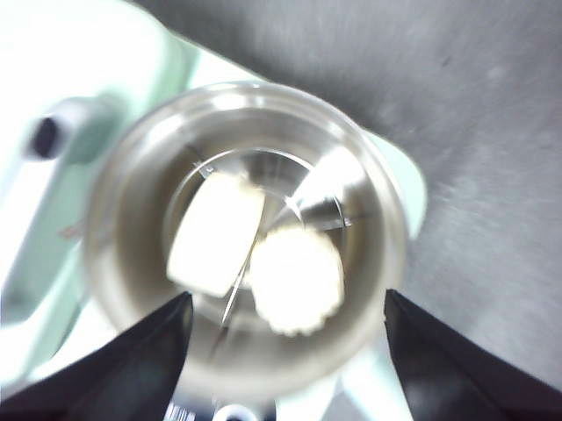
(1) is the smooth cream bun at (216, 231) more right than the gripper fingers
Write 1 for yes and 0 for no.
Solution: 0
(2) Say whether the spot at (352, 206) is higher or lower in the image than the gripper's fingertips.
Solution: higher
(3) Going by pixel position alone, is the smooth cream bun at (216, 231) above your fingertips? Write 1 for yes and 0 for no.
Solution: 1
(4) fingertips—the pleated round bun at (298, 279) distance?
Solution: about 8.1 cm
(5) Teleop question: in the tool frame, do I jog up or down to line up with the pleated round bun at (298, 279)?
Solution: down
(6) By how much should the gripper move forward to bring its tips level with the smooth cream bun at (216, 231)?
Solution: about 7.7 cm
